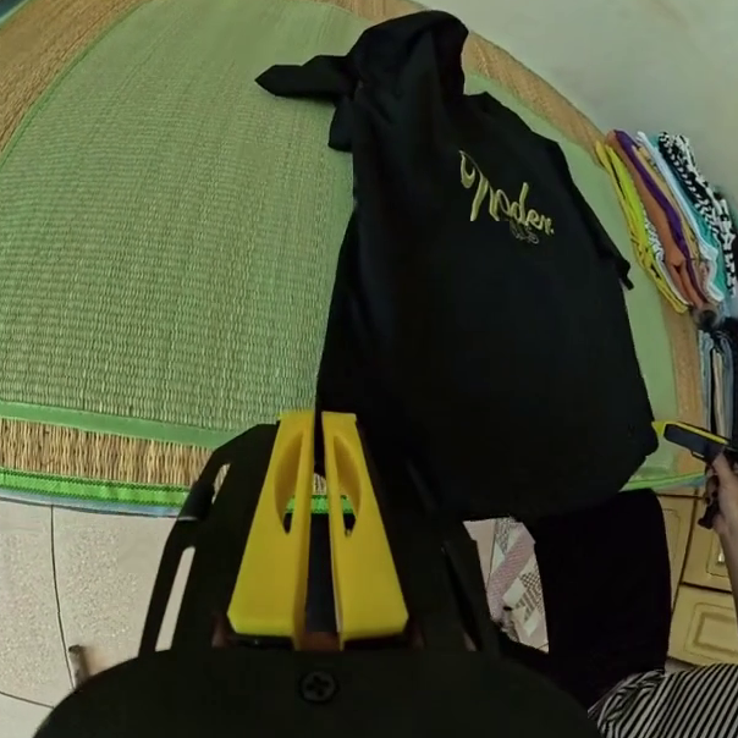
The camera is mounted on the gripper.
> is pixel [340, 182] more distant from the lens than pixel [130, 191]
yes
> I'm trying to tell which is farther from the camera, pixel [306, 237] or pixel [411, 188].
pixel [411, 188]
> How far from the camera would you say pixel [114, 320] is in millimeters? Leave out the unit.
216
